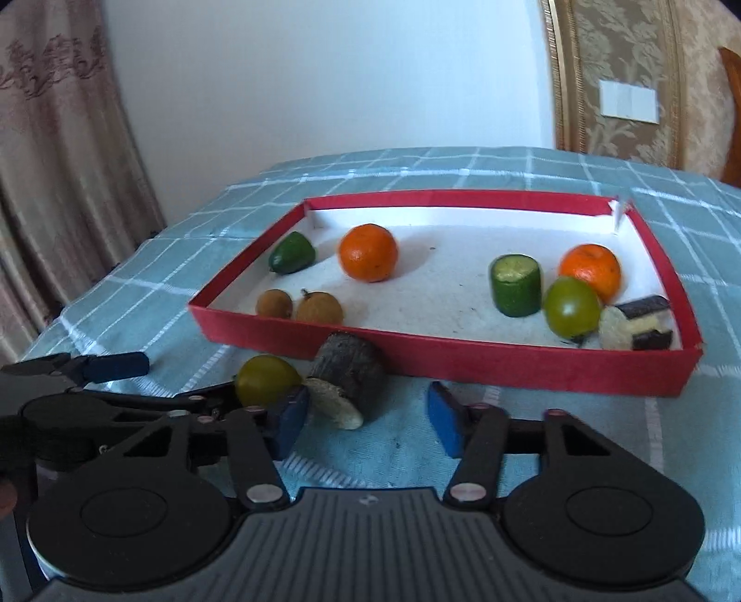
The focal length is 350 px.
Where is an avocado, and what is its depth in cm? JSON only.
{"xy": [292, 253], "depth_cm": 27.6}
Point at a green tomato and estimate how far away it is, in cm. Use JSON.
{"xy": [571, 307], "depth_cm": 16.0}
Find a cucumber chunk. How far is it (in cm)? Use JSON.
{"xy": [515, 285], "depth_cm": 18.2}
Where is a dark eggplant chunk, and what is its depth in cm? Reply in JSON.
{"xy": [352, 371], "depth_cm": 15.4}
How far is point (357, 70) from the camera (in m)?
0.689
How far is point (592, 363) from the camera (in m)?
0.128
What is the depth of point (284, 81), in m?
0.728
